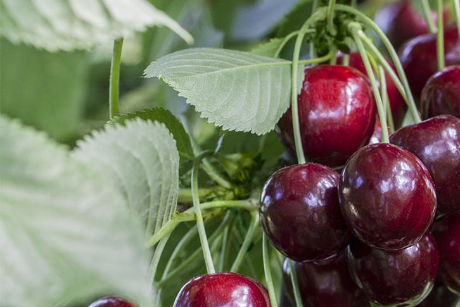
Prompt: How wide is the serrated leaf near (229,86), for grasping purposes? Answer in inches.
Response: About 0.7 inches.

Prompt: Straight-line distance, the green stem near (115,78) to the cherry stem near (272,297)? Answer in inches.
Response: About 2.8 inches.

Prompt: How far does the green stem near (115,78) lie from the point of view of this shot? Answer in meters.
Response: About 0.287 meters.

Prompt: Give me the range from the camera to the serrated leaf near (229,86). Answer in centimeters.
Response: About 27.2 centimeters.

